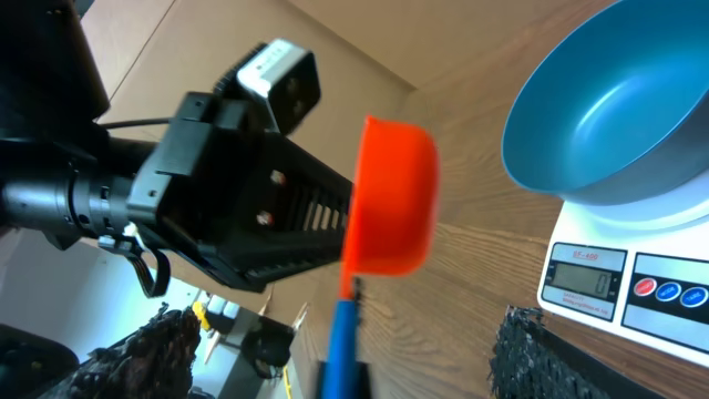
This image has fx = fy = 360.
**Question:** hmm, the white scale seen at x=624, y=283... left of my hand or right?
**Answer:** Looks like right.

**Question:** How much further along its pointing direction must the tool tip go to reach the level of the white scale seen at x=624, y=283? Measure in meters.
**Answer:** The white scale seen at x=624, y=283 is 0.146 meters ahead.

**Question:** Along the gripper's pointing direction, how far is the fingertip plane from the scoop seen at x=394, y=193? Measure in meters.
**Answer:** 0.036 meters in the pointing direction.

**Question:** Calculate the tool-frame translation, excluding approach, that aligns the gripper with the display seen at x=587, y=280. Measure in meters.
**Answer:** Shift 0.192 meters right and 0.113 meters down.

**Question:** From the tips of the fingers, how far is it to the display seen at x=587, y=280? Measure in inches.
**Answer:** About 11.0 inches from the display seen at x=587, y=280.

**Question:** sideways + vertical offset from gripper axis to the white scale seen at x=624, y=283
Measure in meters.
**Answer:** Move 0.203 meters right and 0.098 meters down.

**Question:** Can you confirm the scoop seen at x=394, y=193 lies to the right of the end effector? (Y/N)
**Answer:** Y

